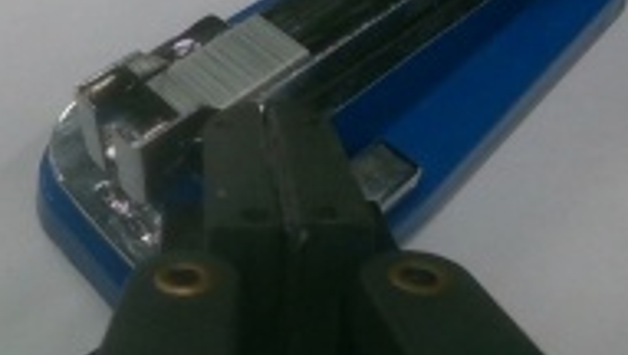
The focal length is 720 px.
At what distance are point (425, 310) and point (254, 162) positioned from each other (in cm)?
2.6

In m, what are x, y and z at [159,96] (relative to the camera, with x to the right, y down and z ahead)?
(-0.020, -0.010, 0.088)

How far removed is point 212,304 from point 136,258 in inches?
1.21

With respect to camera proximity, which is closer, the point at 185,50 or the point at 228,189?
the point at 228,189

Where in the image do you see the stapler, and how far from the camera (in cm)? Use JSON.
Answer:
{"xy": [481, 37], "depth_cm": 14.5}

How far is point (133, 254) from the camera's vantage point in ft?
0.308

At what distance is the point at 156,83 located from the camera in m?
0.090

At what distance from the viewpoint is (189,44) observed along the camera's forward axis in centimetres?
10.3

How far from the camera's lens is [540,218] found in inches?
5.45

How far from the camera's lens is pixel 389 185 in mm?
104

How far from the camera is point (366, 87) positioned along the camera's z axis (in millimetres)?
124

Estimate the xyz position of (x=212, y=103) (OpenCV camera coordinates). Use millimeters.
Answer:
(-13, -9, 89)

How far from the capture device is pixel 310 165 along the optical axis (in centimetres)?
8.4

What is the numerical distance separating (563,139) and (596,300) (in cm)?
3.4

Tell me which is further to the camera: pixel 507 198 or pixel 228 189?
pixel 507 198

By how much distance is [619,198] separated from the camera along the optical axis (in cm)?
14.2

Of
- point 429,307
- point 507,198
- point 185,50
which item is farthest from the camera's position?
point 507,198
